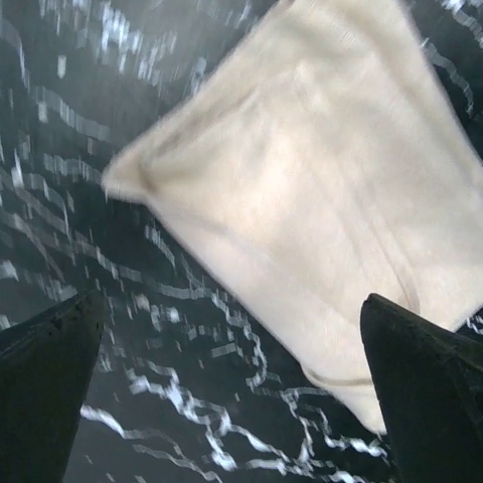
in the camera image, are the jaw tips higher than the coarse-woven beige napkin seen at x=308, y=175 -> No.
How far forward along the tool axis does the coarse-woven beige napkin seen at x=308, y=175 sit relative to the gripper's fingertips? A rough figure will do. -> The coarse-woven beige napkin seen at x=308, y=175: 12 cm.
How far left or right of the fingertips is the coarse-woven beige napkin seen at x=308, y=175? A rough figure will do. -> Roughly 5 cm right for the coarse-woven beige napkin seen at x=308, y=175.
